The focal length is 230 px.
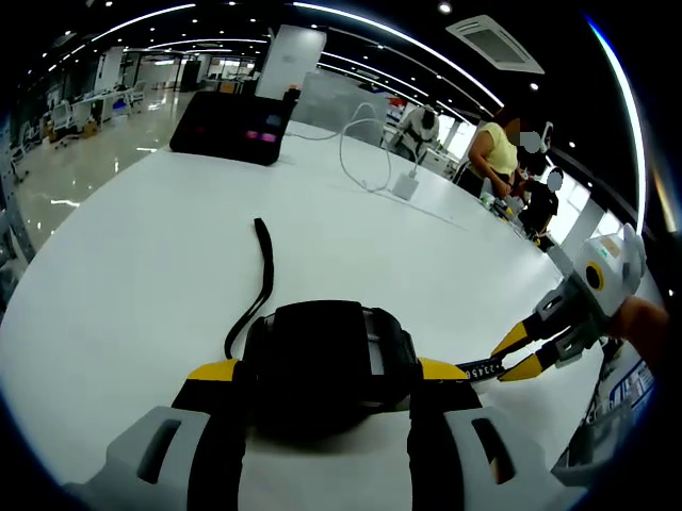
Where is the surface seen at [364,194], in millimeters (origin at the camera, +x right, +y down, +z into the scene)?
(63, -127, 436)

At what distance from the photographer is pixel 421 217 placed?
0.458 meters

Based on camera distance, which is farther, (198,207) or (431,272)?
(431,272)

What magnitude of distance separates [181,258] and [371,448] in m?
0.231

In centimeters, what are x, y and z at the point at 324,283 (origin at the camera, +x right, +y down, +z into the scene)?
(-0.9, 2.6, 22.3)

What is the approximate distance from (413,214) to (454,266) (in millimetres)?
155

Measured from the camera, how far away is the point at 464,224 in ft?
1.869

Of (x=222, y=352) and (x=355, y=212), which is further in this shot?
(x=355, y=212)

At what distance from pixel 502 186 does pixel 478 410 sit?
4.987ft

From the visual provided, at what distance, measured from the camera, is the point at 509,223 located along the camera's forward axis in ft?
3.326

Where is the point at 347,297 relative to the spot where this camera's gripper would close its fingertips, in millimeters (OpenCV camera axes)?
(11, -19, 104)

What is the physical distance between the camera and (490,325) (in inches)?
10.36

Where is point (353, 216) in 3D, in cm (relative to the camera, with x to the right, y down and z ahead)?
(3.1, -6.4, 34.7)

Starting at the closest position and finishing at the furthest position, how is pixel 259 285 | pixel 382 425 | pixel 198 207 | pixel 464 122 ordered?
pixel 382 425 → pixel 259 285 → pixel 198 207 → pixel 464 122

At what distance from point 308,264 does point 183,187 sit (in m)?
0.221

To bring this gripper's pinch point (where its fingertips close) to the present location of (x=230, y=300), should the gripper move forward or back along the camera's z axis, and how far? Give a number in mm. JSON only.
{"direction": "forward", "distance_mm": 57}

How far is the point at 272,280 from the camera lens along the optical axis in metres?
0.194

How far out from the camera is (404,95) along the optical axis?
487.8 cm

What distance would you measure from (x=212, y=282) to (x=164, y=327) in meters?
0.061

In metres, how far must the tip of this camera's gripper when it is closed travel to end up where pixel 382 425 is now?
0.077

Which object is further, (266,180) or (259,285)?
(266,180)

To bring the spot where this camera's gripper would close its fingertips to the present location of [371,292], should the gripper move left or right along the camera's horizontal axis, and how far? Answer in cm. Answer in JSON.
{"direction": "right", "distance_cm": 3.7}

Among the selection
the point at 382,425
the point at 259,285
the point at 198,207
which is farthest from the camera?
the point at 198,207

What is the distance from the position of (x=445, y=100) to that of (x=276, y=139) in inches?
262.50

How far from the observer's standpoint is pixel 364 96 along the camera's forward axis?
928mm

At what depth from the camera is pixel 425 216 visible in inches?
18.74

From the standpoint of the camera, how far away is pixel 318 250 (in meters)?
0.258
